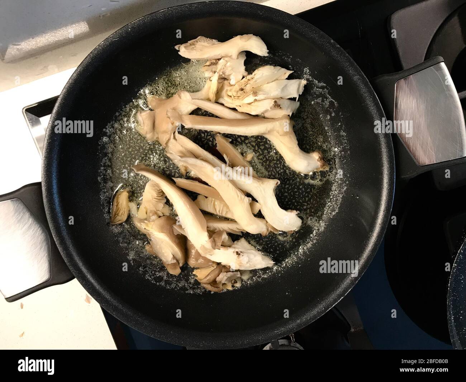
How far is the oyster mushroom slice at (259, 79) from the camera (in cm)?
37.0
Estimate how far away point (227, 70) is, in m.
0.373
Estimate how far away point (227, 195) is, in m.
0.371
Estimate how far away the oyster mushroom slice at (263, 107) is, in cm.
37.2
